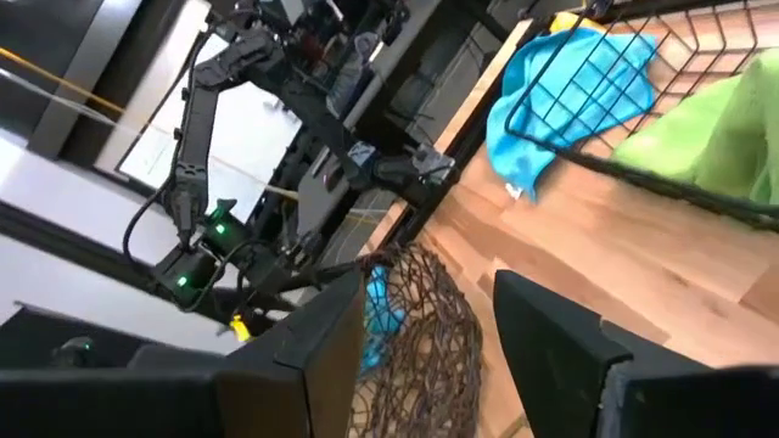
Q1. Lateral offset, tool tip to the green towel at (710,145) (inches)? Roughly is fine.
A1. Right: 8 inches.

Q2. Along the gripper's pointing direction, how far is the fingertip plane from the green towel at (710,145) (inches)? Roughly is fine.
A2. About 7 inches.

